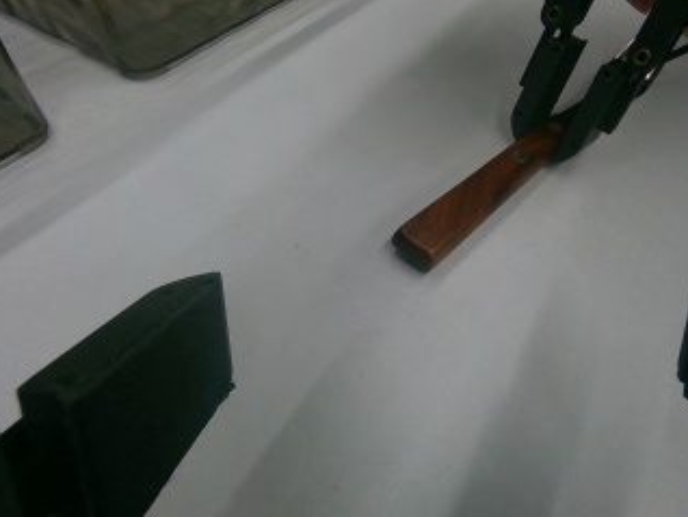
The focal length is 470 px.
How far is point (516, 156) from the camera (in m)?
0.176
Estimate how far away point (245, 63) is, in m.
0.204
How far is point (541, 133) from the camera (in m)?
0.186
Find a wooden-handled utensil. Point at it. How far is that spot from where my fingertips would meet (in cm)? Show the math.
Where the fingertips would meet: at (451, 288), depth ≈ 11.4 cm
Wooden-handled utensil: at (472, 197), depth ≈ 16.1 cm
Ahead = object depth − fingertip depth = 16.1 − 11.4 = 4.7 cm
Right of the fingertips ≈ 1.1 cm
Down from the fingertips ≈ -2.8 cm
Straight-line distance = √(ahead² + right² + down²) = √(4.7² + 1.1² + (-2.8)²) = 5.6 cm
